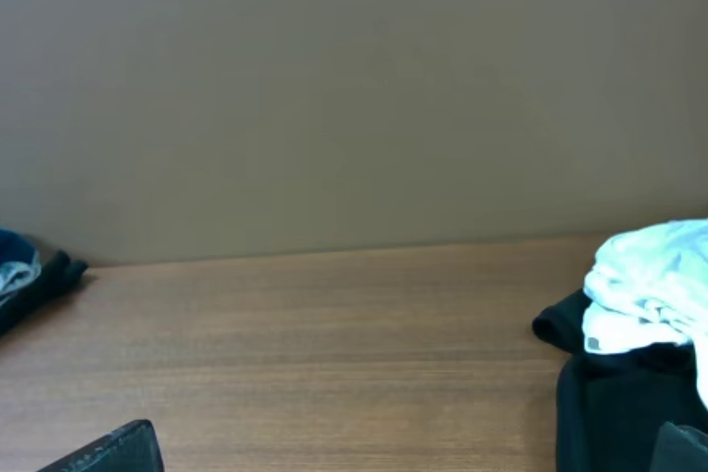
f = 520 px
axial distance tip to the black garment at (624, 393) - 19.5 centimetres
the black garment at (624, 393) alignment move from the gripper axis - right 13.3 centimetres / down 14.5 centimetres
